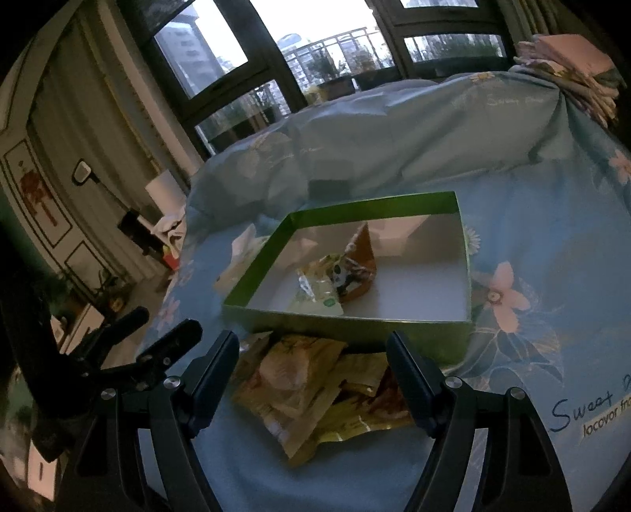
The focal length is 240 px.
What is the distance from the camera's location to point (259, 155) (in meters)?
0.58

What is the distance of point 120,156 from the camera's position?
3.300 feet

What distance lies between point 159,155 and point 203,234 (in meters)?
0.80

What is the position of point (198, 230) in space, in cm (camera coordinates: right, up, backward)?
(-36.6, 12.5, -71.0)

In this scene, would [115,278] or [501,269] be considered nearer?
[501,269]

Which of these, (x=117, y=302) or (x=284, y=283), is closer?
(x=284, y=283)

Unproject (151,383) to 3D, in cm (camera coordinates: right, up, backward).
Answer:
(-8.5, -6.0, -9.6)

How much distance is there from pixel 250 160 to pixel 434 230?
1.667 feet

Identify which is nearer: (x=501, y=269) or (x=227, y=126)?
(x=501, y=269)

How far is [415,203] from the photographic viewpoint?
0.974ft

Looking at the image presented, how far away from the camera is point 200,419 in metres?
0.07

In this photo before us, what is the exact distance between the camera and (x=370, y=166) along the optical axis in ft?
1.62

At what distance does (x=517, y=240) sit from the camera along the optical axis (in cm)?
23.4

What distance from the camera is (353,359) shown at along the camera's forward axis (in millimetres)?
213

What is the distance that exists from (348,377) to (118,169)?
5.559 ft

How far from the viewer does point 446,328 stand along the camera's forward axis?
6.12 inches

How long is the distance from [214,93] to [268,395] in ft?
4.51

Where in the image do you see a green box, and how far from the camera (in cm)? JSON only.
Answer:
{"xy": [347, 321], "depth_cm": 19.4}
